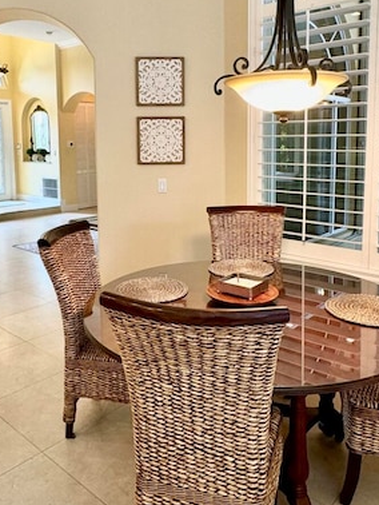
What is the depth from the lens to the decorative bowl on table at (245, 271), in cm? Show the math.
Opposite edges: (208, 269), (274, 270)
Actual span across the line of sight ≈ 32.9 cm
Apparent span = √((274 - 208)² + (270 - 269)²) = 66 px
Focal length ≈ 470 px
Depth = focal length × actual span / apparent span = 470 × 32.9 / 66 = 234.3 cm
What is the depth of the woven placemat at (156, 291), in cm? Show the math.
Opposite edges: (115, 289), (188, 289)
Actual span across the line of sight ≈ 32.7 cm
Apparent span = 188 - 115 = 73 px
Depth = focal length × actual span / apparent span = 470 × 32.7 / 73 = 210.5 cm
